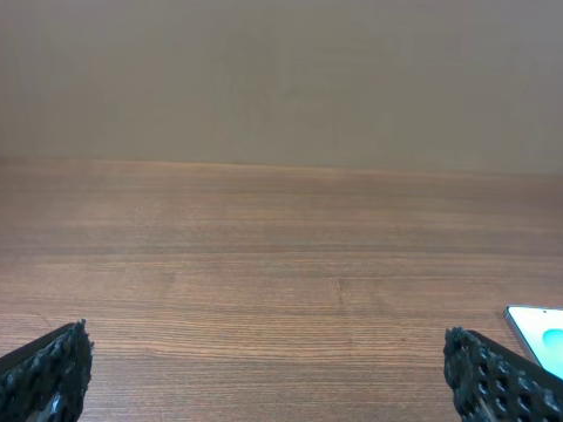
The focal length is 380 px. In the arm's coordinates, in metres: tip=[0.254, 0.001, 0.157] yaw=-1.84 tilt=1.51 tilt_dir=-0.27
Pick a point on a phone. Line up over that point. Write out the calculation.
Phone: at (561, 339)
Spot straight below the gripper: below the image
Error right in the image ≈ 0.253 m
Error up in the image ≈ 0.163 m
Image right, in the arm's axes = (cos(yaw), sin(yaw)) = (cos(-1.84), sin(-1.84)) = (-0.266, -0.964)
Image up, in the arm's axes = (-sin(yaw), cos(yaw)) = (0.964, -0.266)
Move = error right × image right + error up × image up = 0.253 × (-0.266, -0.964) + 0.163 × (0.964, -0.266) = (0.090, -0.287) m
New position = tip + move = (0.254, 0.001) + (0.090, -0.287) = (0.344, -0.286) m
Length of the move = √(0.090² + (-0.287)²) = 0.301 m
Lined up to begin with (within 0.02 m)? 0.301 ≥ 0.02, so no
